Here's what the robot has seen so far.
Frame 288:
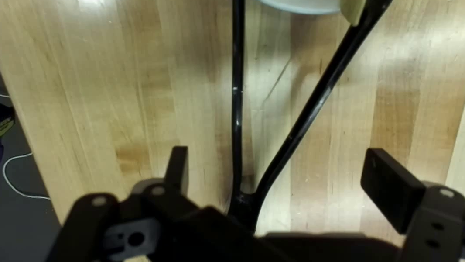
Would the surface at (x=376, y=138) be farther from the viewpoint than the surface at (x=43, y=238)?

nope

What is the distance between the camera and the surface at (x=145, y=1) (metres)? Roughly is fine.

0.19

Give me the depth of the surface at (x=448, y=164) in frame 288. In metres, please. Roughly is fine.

0.22

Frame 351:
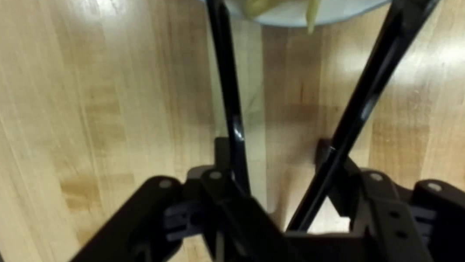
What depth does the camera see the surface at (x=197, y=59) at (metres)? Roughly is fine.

0.16

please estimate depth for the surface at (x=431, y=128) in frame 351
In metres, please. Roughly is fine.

0.16

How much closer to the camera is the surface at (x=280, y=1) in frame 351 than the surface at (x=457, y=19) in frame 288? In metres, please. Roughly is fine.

0.06

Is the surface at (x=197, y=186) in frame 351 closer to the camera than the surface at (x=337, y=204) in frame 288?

yep

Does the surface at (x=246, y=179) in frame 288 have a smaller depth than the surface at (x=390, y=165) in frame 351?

nope

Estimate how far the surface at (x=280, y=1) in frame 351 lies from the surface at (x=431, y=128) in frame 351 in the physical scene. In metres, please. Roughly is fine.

0.10

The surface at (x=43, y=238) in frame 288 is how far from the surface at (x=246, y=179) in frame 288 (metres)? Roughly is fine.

1.87

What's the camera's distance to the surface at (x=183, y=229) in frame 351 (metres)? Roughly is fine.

0.12

